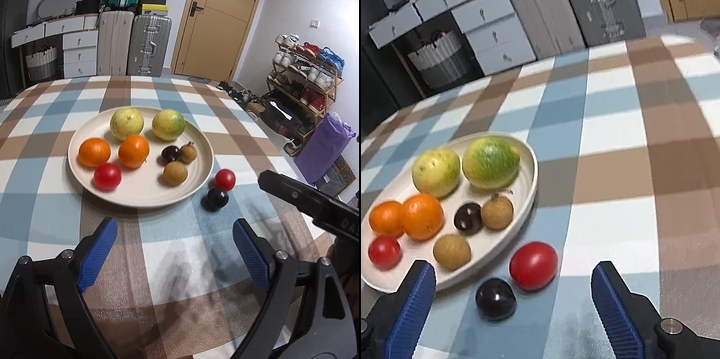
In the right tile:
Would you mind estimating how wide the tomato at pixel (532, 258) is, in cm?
3.3cm
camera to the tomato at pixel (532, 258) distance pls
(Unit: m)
0.186m
